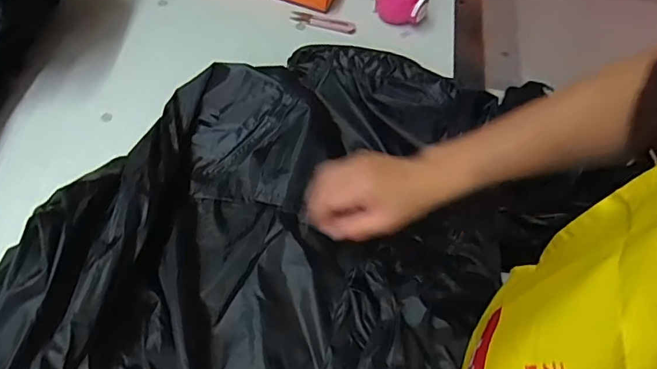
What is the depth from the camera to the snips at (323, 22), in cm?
72.6
